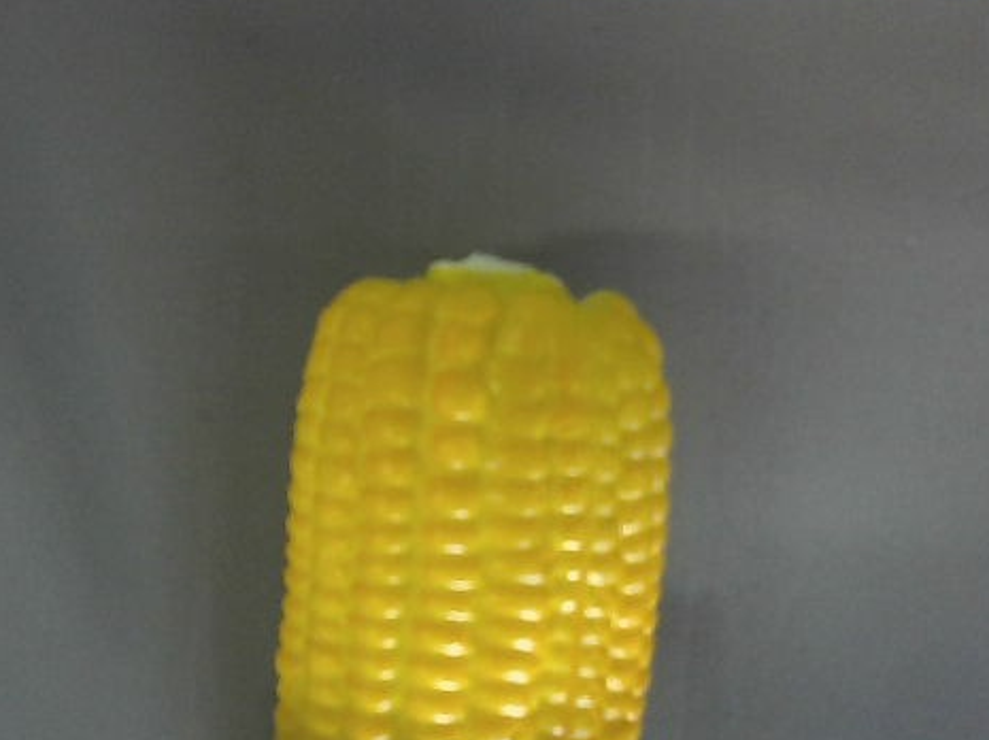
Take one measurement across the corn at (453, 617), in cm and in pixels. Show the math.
Actual size ≈ 4.8 cm
Opposite edges: (286, 606), (650, 632)
Size in pixels = sqrt((650 - 286)^2 + (632 - 606)^2) = 365 px
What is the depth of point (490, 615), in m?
0.12
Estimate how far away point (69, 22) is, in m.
0.15
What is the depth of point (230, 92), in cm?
15.6
